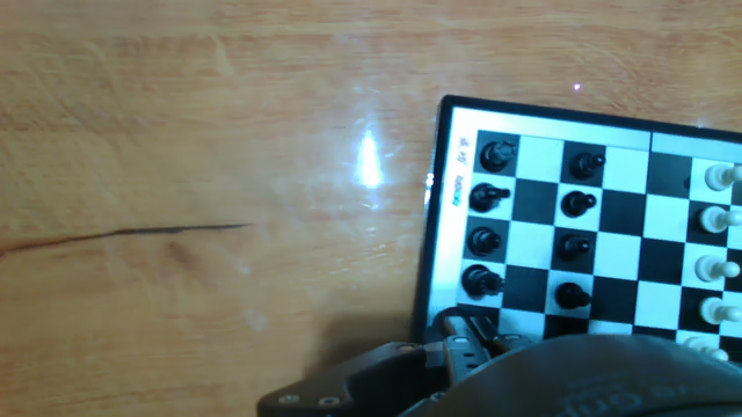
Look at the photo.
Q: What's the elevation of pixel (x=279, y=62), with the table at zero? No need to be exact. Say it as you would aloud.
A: Zero centimetres
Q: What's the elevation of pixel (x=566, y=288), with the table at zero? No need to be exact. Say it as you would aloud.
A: Two centimetres
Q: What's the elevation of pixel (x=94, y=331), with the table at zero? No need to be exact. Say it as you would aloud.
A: Zero centimetres
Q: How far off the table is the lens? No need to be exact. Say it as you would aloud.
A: Twenty-eight centimetres
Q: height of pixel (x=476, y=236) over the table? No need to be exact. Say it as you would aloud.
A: Two centimetres
